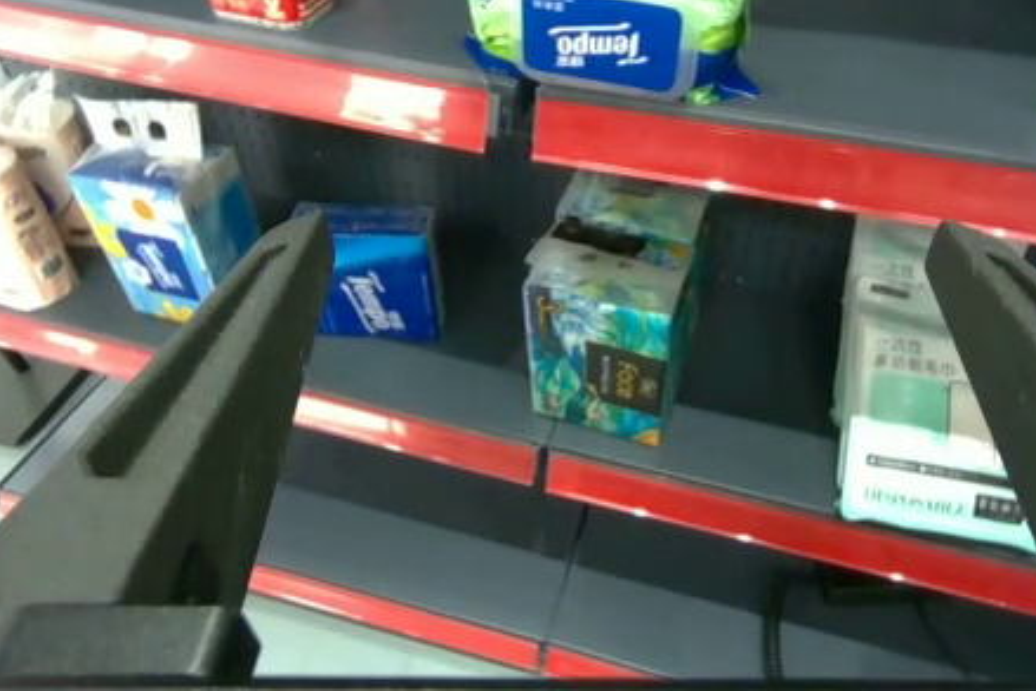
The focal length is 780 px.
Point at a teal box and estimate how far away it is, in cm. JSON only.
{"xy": [166, 206], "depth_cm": 75.4}
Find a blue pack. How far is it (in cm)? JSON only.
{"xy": [385, 279], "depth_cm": 80.1}
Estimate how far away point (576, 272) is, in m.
0.653
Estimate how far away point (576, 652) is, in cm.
96.3
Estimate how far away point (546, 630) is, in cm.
98.1
